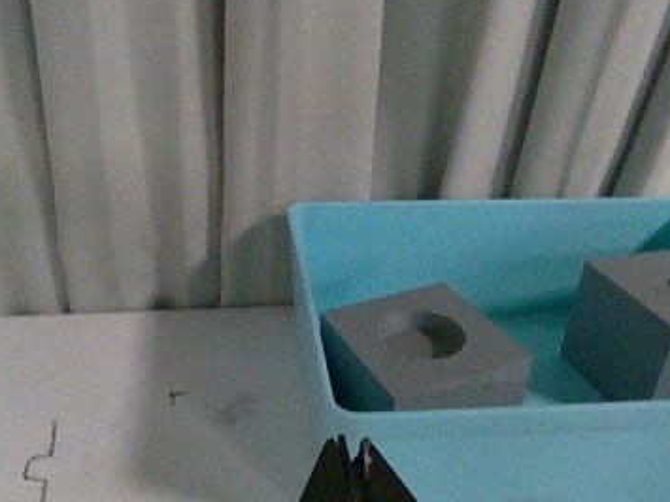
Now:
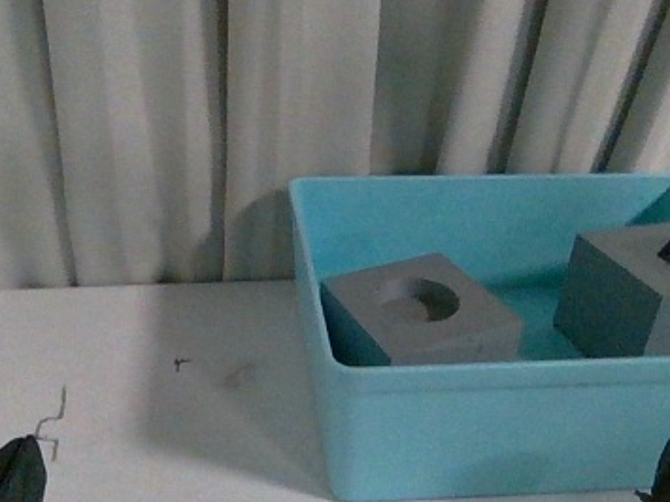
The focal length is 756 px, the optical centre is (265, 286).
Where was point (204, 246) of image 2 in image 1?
[201, 271]
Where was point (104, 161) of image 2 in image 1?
[96, 184]
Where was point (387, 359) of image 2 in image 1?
[391, 401]
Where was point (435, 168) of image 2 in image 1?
[439, 189]
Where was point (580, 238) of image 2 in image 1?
[589, 266]
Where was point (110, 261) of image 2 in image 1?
[103, 286]
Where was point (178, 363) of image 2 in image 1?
[173, 396]
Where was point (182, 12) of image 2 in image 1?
[177, 31]
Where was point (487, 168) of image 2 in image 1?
[493, 189]
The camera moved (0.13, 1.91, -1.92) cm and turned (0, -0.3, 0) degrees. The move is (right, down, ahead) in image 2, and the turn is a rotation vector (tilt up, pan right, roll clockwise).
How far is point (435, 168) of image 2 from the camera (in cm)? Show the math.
In image 1: (439, 189)
Lens distortion: small
Without the rotation = (439, 189) rotated by (0, 0.3, 0) degrees = (443, 189)
Disparity in y = 189 − 168 = 21 px
Pixels from centre = 189 − 286 = -97 px
Depth = (focal length × move down − pixels from centre × move ahead) ÷ disparity = (756 × 1.91 − (-97) × (-1.92)) ÷ 21 = (1443.96 − 186.24) ÷ 21 = 1257.72 ÷ 21 = 59.9 cm
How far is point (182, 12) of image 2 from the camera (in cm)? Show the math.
In image 1: (177, 31)
Lens distortion: small
Without the rotation = (177, 31) rotated by (0, 0.3, 0) degrees = (181, 31)
Disparity in y = 31 − 12 = 19 px
Pixels from centre = 31 − 286 = -255 px
Depth = (focal length × move down − pixels from centre × move ahead) ÷ disparity = (756 × 1.91 − (-255) × (-1.92)) ÷ 19 = (1443.96 − 489.6) ÷ 19 = 954.36 ÷ 19 = 50.2 cm
